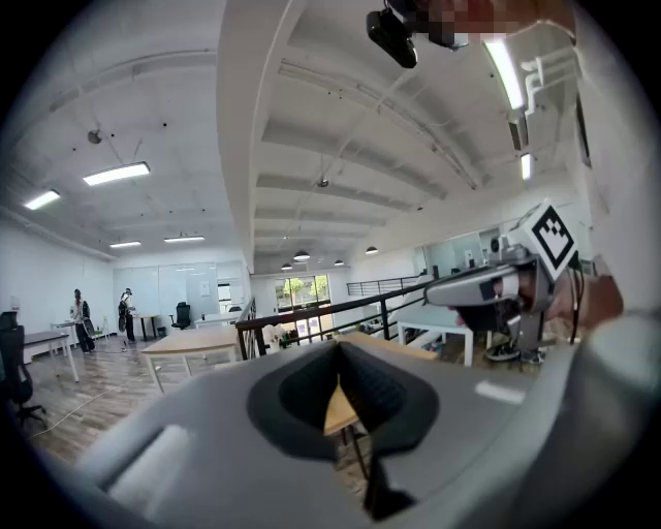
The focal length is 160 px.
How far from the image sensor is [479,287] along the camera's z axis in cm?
12.5

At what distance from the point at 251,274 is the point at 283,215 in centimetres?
353.2

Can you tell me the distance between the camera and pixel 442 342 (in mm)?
2026

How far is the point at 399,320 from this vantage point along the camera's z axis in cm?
158.3

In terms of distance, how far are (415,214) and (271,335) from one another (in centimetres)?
666.3

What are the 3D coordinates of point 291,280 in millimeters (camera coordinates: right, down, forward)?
(-2004, 774, 7096)

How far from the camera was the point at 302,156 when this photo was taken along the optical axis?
2763 millimetres

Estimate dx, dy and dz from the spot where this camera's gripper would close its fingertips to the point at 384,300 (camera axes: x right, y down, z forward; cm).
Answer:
(60.6, 39.3, 173.5)

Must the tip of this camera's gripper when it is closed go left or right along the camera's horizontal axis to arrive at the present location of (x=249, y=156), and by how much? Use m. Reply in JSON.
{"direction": "left", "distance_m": 0.598}

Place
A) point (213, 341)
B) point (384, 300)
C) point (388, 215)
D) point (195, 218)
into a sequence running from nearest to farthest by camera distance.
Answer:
1. point (213, 341)
2. point (384, 300)
3. point (195, 218)
4. point (388, 215)

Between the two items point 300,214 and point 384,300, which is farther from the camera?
point 300,214

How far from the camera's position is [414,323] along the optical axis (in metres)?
1.43

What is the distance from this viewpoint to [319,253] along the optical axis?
7596 mm

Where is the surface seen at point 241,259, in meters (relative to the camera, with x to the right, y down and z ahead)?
(-3.371, -0.148, 5.128)

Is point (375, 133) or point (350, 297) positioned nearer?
point (375, 133)

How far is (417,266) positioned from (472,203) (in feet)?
11.00

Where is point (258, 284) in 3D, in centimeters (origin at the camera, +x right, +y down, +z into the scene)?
(-353.0, 96.3, 679.0)

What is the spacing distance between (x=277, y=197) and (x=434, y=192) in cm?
482.7

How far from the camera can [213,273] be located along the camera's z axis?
14.838 ft

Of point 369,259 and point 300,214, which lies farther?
point 369,259

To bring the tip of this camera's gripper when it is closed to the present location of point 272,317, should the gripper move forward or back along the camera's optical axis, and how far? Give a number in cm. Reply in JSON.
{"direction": "forward", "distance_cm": 110.9}

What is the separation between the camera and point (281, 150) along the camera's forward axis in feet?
8.15

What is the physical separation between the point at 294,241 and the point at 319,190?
3.36 metres

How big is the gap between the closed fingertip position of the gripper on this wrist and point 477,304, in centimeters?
14.8

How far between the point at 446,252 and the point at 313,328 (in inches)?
301.23

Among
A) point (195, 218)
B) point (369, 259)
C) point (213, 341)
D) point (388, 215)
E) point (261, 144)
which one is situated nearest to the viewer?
point (213, 341)

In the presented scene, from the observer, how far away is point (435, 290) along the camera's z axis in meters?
0.17
